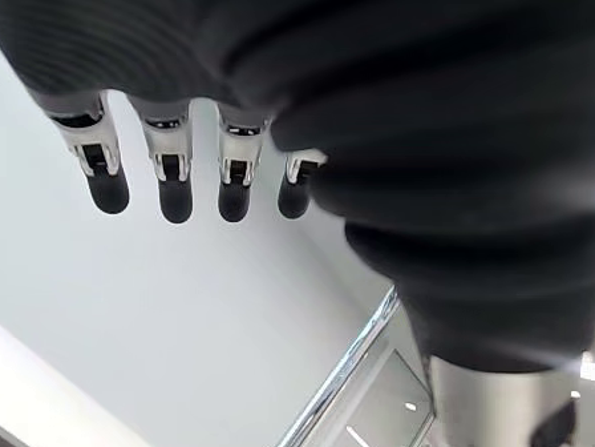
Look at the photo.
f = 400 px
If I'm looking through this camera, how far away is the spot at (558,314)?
8.4 centimetres
